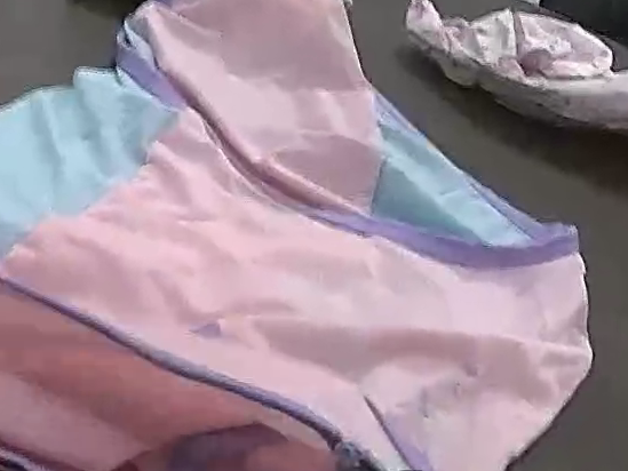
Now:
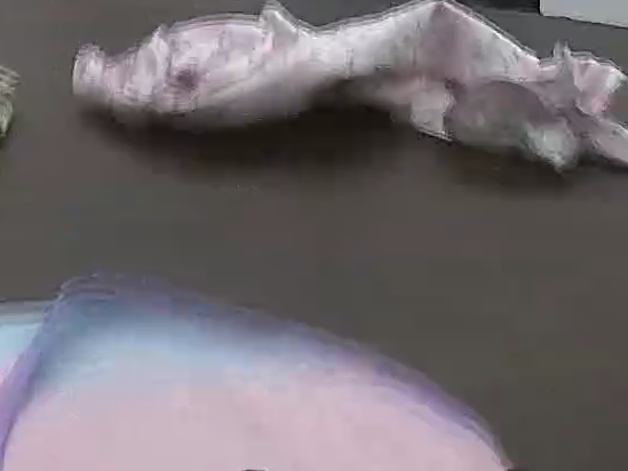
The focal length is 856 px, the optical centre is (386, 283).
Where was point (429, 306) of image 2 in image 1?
out of view
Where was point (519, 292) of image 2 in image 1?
out of view
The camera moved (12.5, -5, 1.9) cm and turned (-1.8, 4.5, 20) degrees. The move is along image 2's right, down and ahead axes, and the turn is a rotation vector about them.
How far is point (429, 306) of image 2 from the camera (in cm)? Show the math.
Match in image 1: out of view, so can't triangulate
Depth by eye ≈ 39.7 cm
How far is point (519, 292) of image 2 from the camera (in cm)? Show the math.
Match in image 1: out of view, so can't triangulate
Depth by eye ≈ 41.6 cm
